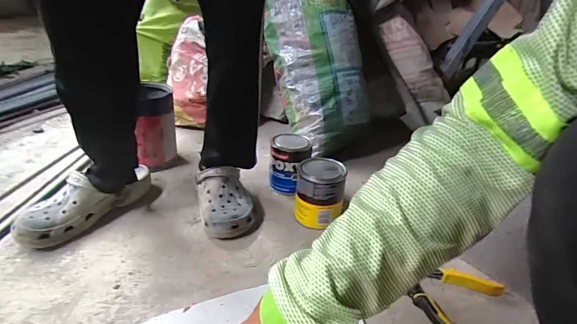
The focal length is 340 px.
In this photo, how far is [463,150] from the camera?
27.8 cm

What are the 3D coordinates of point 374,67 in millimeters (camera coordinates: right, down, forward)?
(322, -356, 1276)

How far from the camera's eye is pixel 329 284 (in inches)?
10.26

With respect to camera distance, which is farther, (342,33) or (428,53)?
(428,53)

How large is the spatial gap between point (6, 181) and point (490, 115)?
997 mm

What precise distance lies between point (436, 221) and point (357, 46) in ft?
2.71

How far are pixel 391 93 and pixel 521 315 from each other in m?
0.92

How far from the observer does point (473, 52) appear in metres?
1.54

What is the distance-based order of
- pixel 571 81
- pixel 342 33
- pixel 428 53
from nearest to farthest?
pixel 571 81, pixel 342 33, pixel 428 53

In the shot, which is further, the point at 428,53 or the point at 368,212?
the point at 428,53

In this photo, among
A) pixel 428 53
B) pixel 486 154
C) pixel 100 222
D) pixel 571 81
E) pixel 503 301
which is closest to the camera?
pixel 571 81

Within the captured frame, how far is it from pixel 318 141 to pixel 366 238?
0.70 meters

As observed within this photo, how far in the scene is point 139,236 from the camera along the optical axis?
68.3 cm

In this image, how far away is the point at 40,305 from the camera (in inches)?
20.92

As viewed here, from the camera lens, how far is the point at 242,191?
777mm

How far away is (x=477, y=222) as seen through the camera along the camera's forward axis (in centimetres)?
29.6

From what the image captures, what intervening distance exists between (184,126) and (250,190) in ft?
1.39

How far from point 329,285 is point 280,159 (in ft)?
1.84

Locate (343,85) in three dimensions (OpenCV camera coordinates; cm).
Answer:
(15.6, -21.9, 97.6)

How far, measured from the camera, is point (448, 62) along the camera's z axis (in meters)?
1.37

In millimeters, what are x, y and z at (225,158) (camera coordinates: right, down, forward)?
(-138, -8, 752)

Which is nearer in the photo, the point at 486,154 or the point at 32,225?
the point at 486,154

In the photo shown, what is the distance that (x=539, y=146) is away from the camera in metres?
0.25
